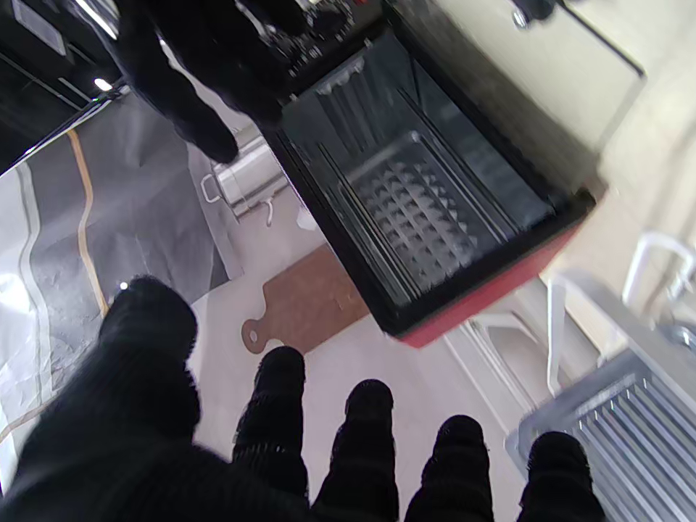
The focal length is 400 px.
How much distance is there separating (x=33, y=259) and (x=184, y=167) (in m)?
0.482

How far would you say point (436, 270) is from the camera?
47.0 cm

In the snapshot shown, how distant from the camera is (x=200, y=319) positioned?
0.744m

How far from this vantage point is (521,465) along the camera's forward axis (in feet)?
1.090

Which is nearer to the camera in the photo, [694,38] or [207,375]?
[694,38]

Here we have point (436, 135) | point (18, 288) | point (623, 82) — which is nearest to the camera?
point (623, 82)

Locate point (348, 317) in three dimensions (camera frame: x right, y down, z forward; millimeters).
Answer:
(1, 90, 636)

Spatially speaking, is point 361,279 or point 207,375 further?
point 207,375

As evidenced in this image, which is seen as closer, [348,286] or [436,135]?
[436,135]

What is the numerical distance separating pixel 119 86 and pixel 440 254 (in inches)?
38.16

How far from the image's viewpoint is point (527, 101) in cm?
33.4

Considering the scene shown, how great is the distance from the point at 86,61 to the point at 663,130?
18.049 feet

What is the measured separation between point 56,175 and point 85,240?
247mm

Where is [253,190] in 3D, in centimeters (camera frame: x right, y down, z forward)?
(-17.6, -13.2, 75.4)

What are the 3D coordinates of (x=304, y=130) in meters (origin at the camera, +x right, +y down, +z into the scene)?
(-0.046, -0.140, 0.430)

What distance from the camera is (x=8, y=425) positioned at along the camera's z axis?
2.836 feet

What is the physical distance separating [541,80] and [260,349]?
1.838 feet

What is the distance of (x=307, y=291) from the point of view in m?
0.663

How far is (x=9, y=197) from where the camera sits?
1.108 metres

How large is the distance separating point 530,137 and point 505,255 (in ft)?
0.476

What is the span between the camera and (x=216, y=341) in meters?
0.719

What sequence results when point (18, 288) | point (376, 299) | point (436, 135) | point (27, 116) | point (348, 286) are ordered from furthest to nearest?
point (27, 116) > point (18, 288) > point (348, 286) > point (436, 135) > point (376, 299)

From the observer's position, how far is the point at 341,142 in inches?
19.09
